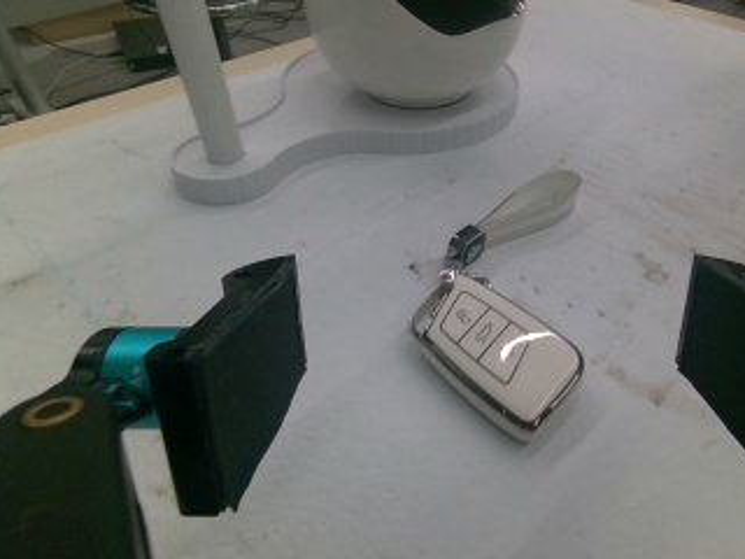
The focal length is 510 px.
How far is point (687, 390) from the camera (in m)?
0.200
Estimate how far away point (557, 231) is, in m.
0.266
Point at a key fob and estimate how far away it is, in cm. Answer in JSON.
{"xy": [511, 364], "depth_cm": 18.4}
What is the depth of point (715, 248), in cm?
26.3
